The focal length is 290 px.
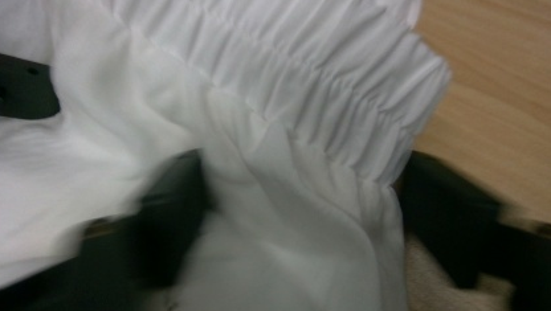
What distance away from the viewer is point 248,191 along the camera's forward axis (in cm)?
9.3

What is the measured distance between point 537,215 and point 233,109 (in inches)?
4.55

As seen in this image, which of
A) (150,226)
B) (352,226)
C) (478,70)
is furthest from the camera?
(478,70)

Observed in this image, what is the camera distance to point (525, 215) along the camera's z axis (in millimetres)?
102

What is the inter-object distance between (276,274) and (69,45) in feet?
0.41

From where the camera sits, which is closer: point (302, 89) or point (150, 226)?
point (150, 226)

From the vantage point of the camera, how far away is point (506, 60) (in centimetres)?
13.3

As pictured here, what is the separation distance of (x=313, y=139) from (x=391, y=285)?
50 millimetres

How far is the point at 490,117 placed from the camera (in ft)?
0.39

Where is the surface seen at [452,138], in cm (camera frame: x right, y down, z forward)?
(7.1, -0.7, 11.6)

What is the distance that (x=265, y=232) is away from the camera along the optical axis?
8.9 cm

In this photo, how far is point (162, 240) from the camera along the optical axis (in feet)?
0.21

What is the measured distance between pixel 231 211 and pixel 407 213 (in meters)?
0.05

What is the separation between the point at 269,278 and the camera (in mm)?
82

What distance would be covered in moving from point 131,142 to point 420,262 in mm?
107

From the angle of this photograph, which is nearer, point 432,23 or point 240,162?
point 240,162

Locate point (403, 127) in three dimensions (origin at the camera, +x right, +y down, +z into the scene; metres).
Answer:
(0.044, -0.010, 0.099)

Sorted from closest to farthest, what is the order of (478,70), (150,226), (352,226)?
(150,226) < (352,226) < (478,70)

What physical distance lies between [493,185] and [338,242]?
0.07m

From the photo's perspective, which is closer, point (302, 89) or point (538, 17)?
point (302, 89)

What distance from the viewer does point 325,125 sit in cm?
10.0

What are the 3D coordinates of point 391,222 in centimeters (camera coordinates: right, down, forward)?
(3.5, 2.1, 8.8)

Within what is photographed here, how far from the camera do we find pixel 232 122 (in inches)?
4.13
